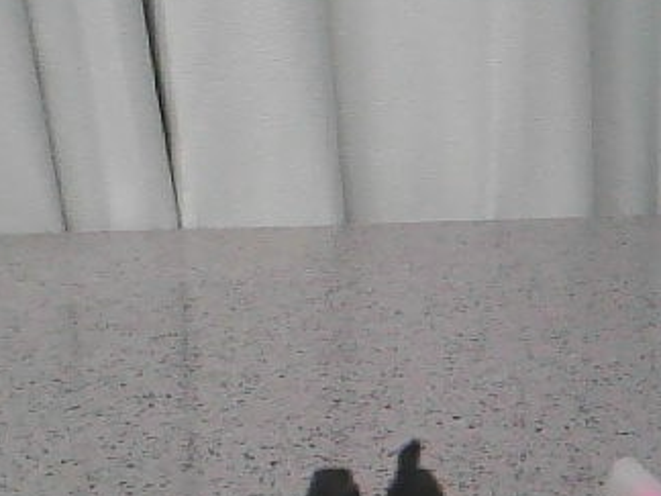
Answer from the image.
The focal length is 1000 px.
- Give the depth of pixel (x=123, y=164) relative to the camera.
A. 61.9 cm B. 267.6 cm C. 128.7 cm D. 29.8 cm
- A.
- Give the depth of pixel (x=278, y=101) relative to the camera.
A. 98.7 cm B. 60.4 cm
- B.
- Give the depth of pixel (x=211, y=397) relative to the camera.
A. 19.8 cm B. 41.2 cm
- B.
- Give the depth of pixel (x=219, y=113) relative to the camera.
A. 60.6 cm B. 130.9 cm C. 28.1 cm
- A.
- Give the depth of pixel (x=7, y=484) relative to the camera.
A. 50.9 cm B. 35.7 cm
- B.
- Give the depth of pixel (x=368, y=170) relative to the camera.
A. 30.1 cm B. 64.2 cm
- B.
